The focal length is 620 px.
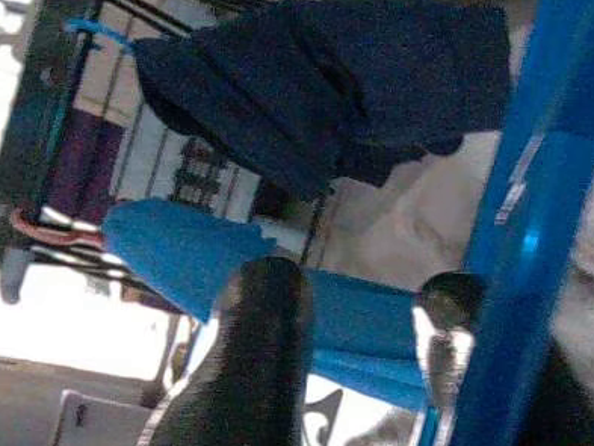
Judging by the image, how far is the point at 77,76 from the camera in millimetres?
675

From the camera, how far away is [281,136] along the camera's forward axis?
26.59 inches

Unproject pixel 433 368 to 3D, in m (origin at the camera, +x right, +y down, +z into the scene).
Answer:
(0.022, 0.024, 0.098)

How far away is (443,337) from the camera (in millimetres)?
93

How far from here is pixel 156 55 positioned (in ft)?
2.16

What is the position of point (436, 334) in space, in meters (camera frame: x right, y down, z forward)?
(0.022, 0.018, 0.097)

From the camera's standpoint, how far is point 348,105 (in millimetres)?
655

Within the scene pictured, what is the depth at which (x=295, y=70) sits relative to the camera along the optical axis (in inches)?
25.12

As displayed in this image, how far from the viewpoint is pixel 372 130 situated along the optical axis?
2.208 ft

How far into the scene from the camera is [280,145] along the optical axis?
2.227 ft

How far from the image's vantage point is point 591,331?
3.200 feet

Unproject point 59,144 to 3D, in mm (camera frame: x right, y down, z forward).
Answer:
(-256, -84, 686)
